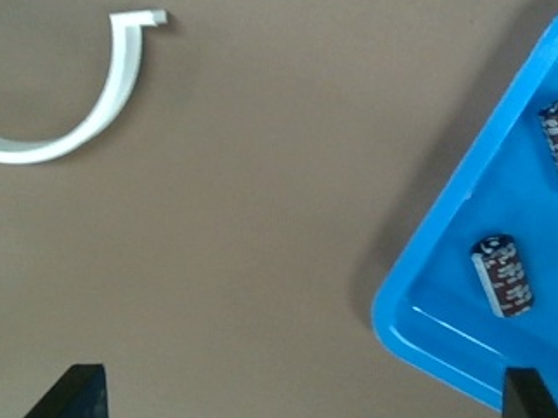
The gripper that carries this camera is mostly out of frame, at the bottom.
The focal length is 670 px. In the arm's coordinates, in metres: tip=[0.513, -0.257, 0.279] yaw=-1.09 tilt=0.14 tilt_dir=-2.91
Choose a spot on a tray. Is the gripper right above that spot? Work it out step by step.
Tray: pixel (427, 318)
Spot straight below the gripper: (346, 147)
Offset right in the image ≈ 0.053 m
Offset up in the image ≈ -0.120 m
Image right, in the arm's axes = (cos(yaw), sin(yaw)) = (cos(-1.09), sin(-1.09)) = (0.462, -0.887)
Image up, in the arm's axes = (-sin(yaw), cos(yaw)) = (0.887, 0.462)
Move = offset right * image right + offset up * image up = 0.053 * (0.462, -0.887) + (-0.120) * (0.887, 0.462) = (-0.082, -0.102) m
Goal = tip + move = (0.513, -0.257) + (-0.082, -0.102) = (0.431, -0.359) m
Distance to move = sqrt((-0.082)^2 + (-0.102)^2) = 0.131 m
Lined up (within 0.02 m)? 0.131 >= 0.02, so no
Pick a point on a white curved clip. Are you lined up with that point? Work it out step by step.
White curved clip: pixel (9, 150)
Spot straight below the gripper: (346, 147)
Offset right in the image ≈ -0.218 m
Offset up in the image ≈ 0.004 m
Image right, in the arm's axes = (cos(yaw), sin(yaw)) = (cos(-1.09), sin(-1.09)) = (0.462, -0.887)
Image up, in the arm's axes = (-sin(yaw), cos(yaw)) = (0.887, 0.462)
Move = offset right * image right + offset up * image up = -0.218 * (0.462, -0.887) + 0.004 * (0.887, 0.462) = (-0.097, 0.195) m
Goal = tip + move = (0.513, -0.257) + (-0.097, 0.195) = (0.416, -0.062) m
Distance to move = sqrt((-0.097)^2 + 0.195^2) = 0.218 m
Lined up (within 0.02 m)? 0.218 >= 0.02, so no
